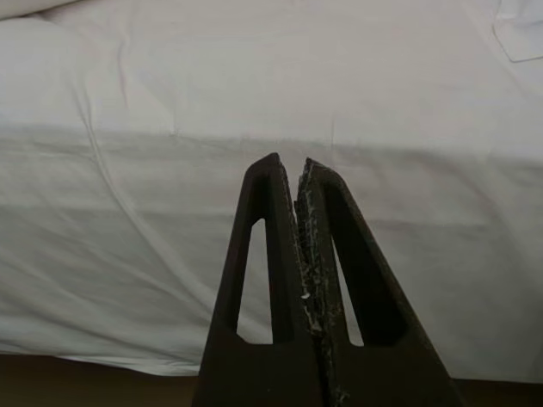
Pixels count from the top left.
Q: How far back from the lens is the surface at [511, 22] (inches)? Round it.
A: Around 18 in.
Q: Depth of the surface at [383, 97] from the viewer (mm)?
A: Around 399 mm.
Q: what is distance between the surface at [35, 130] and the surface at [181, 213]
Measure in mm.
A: Around 123 mm.
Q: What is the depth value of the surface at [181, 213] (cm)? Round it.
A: Around 41 cm.
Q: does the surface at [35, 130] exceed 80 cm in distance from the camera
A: Nope.
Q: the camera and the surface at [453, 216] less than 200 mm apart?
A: Nope.
